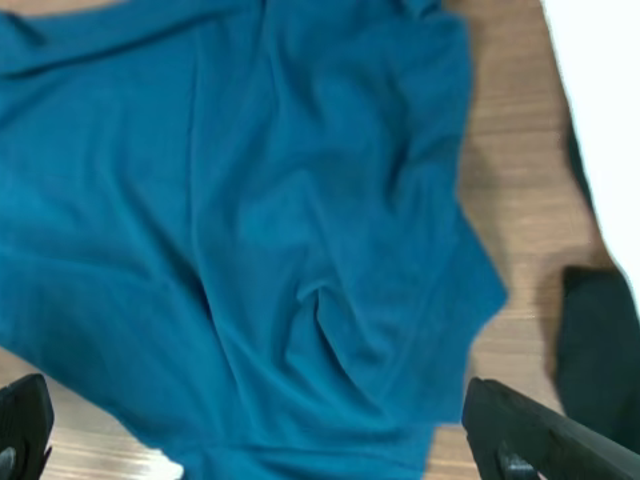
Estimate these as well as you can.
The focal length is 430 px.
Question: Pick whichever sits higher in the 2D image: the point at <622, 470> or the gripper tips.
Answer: The gripper tips.

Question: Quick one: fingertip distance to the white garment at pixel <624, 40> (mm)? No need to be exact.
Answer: 360 millimeters.

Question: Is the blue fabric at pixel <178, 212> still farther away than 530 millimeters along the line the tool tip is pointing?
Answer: No.

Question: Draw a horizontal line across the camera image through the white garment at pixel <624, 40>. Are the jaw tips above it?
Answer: No.

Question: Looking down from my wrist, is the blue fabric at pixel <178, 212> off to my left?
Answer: Yes.

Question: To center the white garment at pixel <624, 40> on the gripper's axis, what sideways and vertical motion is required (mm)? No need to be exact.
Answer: Right by 244 millimeters, up by 73 millimeters.

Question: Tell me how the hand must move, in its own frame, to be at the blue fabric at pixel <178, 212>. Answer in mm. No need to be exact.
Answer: Left by 89 millimeters, down by 82 millimeters, forward by 324 millimeters.

